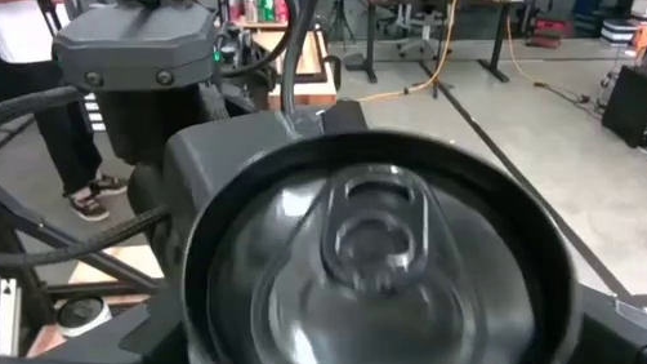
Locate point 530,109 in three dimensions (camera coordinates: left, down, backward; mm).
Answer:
(-1799, -631, -3603)

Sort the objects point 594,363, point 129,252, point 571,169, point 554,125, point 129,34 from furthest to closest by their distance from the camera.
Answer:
point 554,125 > point 571,169 > point 129,252 > point 129,34 > point 594,363

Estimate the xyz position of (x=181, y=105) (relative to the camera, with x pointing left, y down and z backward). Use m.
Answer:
(0.061, -0.033, -0.183)

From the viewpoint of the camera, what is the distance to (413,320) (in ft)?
0.20

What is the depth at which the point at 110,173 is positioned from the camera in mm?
2732

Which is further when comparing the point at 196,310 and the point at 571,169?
the point at 571,169

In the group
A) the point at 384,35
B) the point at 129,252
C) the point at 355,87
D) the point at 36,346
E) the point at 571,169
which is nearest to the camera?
the point at 36,346

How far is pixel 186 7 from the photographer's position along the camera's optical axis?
0.20 meters

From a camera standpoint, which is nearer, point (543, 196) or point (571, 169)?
point (543, 196)

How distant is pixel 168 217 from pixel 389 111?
11.535ft

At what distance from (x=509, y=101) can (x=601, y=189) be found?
1.44m

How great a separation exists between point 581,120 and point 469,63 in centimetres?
162.0

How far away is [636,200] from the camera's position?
242.0cm

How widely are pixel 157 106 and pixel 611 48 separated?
599.0 centimetres

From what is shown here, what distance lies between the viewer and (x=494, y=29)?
4671 millimetres

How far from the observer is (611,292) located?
1.82 m

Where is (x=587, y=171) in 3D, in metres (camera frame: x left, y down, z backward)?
(-1.747, -0.072, -2.715)

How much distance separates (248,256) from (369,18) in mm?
4501

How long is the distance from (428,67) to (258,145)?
4.73 m

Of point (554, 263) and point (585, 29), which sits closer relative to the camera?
point (554, 263)

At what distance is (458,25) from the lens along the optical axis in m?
4.57

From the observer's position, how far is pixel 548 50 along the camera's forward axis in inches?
192.60

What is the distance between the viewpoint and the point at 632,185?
256.9cm
